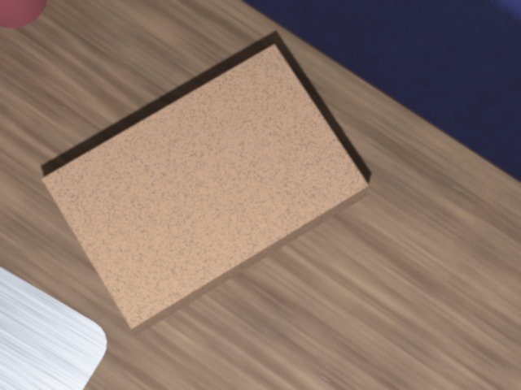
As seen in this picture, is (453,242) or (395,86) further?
(395,86)

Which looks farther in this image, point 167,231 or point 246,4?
point 246,4

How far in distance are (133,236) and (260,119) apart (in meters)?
0.111

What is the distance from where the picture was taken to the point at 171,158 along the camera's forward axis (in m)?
0.797

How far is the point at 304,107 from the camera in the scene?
806mm

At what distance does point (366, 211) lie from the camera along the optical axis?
0.819 metres

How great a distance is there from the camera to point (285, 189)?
0.792 meters

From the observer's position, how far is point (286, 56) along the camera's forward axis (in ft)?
2.778

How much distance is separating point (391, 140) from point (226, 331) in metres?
0.167

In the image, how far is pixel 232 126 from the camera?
2.633ft

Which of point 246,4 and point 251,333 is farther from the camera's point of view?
point 246,4

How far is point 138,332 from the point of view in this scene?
79.3 cm

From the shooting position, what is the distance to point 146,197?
2.592 ft

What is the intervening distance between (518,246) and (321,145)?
0.144 meters

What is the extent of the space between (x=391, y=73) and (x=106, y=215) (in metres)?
0.793

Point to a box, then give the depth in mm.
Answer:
(205, 188), 792 mm

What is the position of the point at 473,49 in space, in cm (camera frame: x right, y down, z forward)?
(25.8, -17.6, 152.9)

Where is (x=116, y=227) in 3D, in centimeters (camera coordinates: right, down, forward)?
(-9.0, 2.0, 78.5)
